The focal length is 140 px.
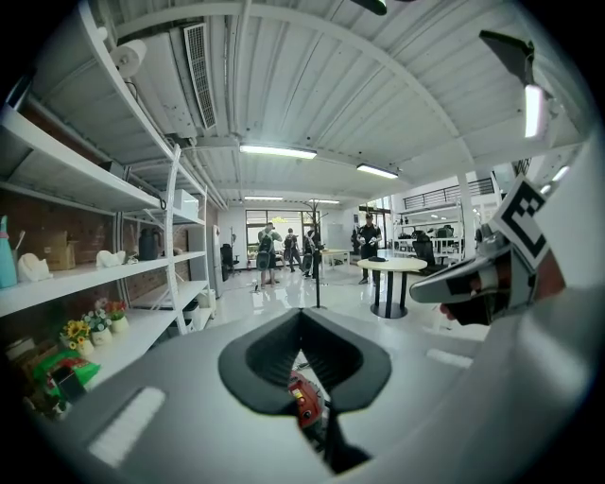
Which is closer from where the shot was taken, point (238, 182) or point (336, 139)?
point (336, 139)

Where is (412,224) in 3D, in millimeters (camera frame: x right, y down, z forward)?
(3110, -479, 3350)

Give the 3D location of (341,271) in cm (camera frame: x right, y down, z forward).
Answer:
(136.0, 98.9, 453.3)

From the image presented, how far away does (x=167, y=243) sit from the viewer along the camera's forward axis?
2.744 feet

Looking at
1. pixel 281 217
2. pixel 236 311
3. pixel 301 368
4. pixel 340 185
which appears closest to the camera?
pixel 301 368

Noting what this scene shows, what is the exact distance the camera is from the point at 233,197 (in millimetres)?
4669

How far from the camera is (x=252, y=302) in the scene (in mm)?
2387

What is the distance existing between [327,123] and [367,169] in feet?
4.10

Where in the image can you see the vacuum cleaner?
(304, 403)

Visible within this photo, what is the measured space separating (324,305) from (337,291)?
699 mm

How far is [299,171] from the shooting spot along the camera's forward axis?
10.859ft

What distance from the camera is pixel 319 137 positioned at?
6.814ft

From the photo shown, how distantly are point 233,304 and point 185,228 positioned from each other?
1.72 m

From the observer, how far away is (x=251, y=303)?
2.35 m

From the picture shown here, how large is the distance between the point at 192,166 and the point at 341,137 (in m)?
2.60

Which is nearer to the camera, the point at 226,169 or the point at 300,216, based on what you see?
the point at 226,169

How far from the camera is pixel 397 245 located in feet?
13.26

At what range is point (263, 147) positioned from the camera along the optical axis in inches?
69.38
